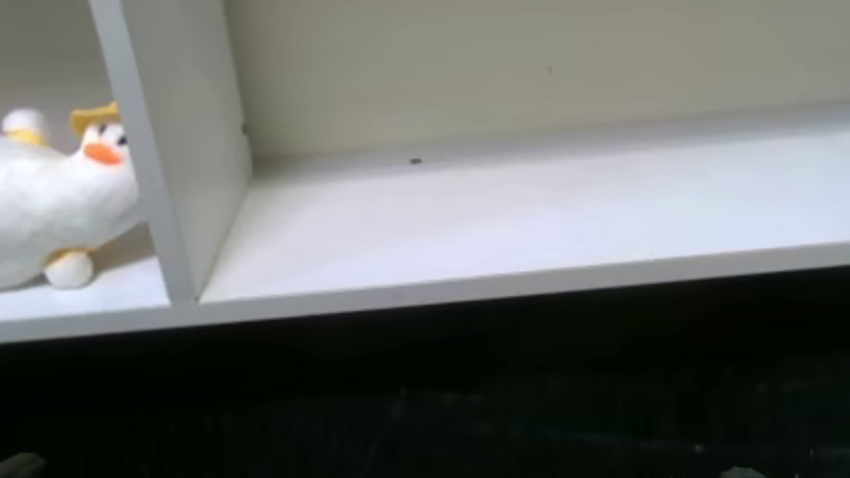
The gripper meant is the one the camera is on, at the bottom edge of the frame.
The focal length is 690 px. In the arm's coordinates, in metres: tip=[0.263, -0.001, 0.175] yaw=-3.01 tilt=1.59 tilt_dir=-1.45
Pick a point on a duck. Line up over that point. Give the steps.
Duck: at (21, 203)
Going straight down, the gripper lands: below the picture
Gap right in the picture ≈ -0.175 m
Gap up in the picture ≈ 0.218 m
Picture right, in the arm's axes = (cos(yaw), sin(yaw)) = (cos(-3.01), sin(-3.01)) = (-0.991, -0.131)
Picture up, in the arm's axes = (-sin(yaw), cos(yaw)) = (0.131, -0.991)
Move = gap right × picture right + gap up × picture up = -0.175 × (-0.991, -0.131) + 0.218 × (0.131, -0.991) = (0.202, -0.193) m
Target = tip + move = (0.263, -0.001) + (0.202, -0.193) = (0.465, -0.194) m
Length of the move = √(0.202² + (-0.193)²) = 0.279 m
Lined up already (within 0.02 m)? 0.279 ≥ 0.02, so no
